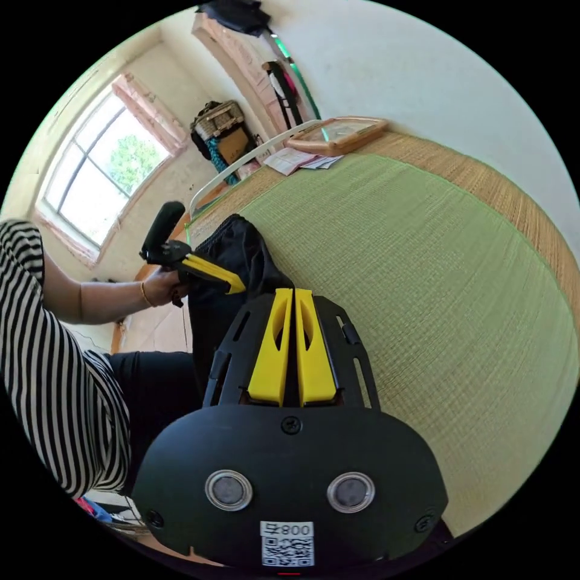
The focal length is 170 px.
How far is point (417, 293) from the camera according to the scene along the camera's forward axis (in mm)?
249

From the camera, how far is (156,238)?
23.5 cm

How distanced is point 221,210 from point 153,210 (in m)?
2.87

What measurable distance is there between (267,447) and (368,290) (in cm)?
29.8

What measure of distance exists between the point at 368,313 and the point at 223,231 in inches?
18.42

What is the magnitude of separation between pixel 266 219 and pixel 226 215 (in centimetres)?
26.6

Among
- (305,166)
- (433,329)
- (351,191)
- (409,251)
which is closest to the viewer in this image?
(433,329)

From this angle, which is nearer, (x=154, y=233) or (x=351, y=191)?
(x=154, y=233)

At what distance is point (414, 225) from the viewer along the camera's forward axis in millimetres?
296

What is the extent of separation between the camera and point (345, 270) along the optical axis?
328 mm

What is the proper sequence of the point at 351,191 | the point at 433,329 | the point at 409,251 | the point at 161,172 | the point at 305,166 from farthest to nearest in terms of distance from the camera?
the point at 161,172, the point at 305,166, the point at 351,191, the point at 409,251, the point at 433,329

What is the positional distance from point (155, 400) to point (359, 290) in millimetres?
516

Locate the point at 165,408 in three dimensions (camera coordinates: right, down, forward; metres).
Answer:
(-0.303, 0.265, 0.286)

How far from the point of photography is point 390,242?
308mm

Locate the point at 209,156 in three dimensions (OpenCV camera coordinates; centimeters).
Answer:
(-124.2, -211.0, 187.3)

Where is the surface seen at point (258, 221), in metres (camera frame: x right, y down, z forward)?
(-0.111, -0.250, 0.528)

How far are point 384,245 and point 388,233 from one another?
0.04m

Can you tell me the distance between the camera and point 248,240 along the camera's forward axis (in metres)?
0.43

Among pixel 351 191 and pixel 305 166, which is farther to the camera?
pixel 305 166

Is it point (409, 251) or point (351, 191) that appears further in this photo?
point (351, 191)

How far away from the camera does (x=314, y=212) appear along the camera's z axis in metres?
0.44

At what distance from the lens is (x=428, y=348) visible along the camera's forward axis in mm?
208

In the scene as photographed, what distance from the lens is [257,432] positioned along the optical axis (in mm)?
43
